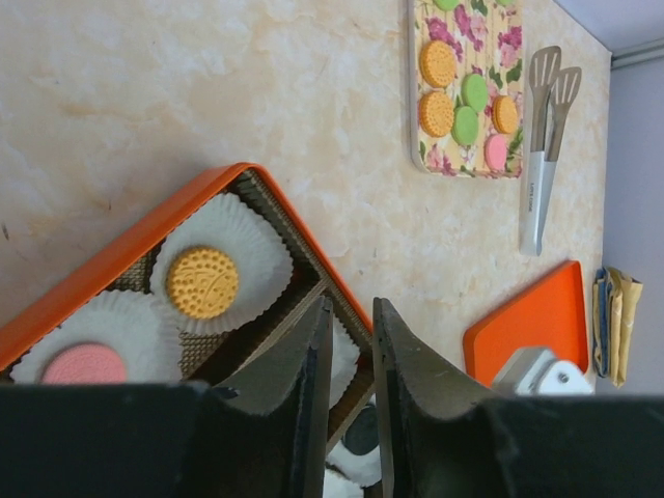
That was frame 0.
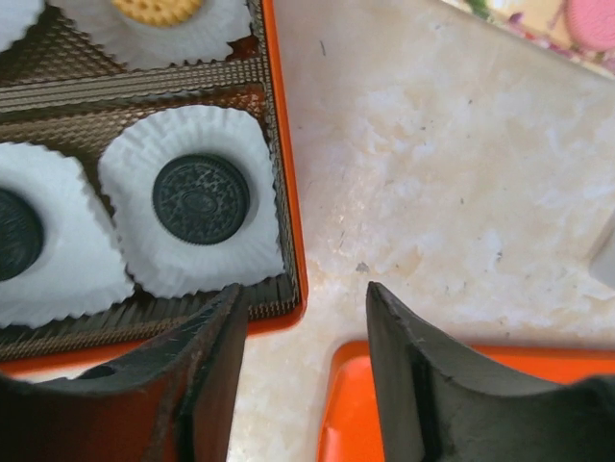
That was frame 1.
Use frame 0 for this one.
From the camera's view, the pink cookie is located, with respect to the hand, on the left.
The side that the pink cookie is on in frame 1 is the right.
